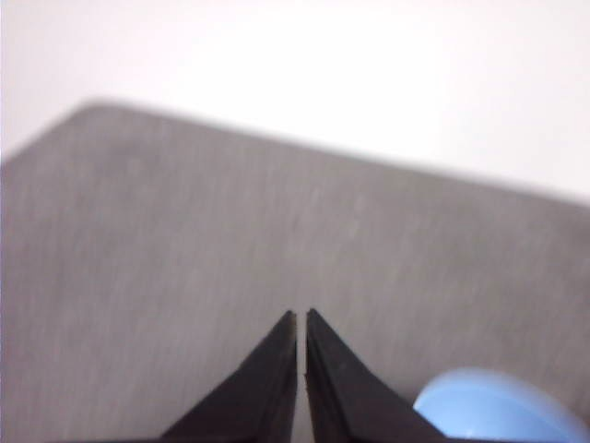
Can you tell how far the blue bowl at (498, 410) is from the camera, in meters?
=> 0.299 meters.
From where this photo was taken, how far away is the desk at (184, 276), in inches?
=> 15.6 inches.
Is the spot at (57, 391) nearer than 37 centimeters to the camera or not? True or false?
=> True.
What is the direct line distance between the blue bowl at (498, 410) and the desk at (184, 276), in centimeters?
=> 28.0 centimeters.
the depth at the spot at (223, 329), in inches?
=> 13.8 inches.
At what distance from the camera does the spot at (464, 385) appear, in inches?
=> 11.8 inches.
